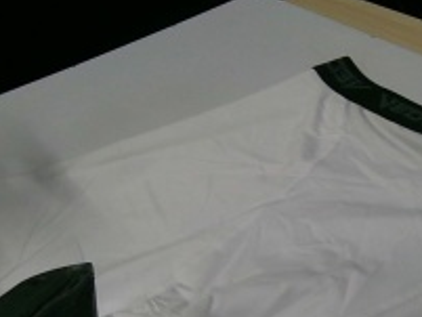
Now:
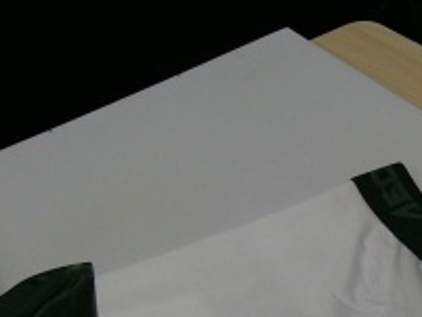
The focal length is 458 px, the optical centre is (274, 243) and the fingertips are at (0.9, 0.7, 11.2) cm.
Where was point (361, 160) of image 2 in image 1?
[318, 59]
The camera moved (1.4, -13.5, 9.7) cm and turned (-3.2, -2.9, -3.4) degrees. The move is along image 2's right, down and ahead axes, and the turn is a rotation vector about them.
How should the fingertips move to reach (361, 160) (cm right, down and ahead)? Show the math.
In image 1: (318, 59)
Lens distortion: small
Without the rotation = (318, 59) rotated by (3.2, 2.9, 3.4) degrees = (355, 31)
Shift in y = 31 − 160 = -129 px
Pixels from centre = 31 − 243 = -212 px
Depth = (focal length × move down − pixels from centre × move ahead) ÷ shift = (458 × (-13.5) − (-212) × 9.7) ÷ (-129) = (-6183 − (-2056.4)) ÷ (-129) = -4126.6 ÷ (-129) = 32.0 cm
Right of the camera = (x − centre x) × depth ÷ focal length = (361 − 274) × 32.0 ÷ 458 = 6.1 cm
Down from the camera = (y − centre y) × depth ÷ focal length = (160 − 243) × 32.0 ÷ 458 = -5.8 cm
Offset = (right, down, depth) − fingertips = (6.1, -5.8, 32.0) − (0.9, 0.7, 11.2) = (5.2, -6.5, 20.8) cm
Between the fingers? no
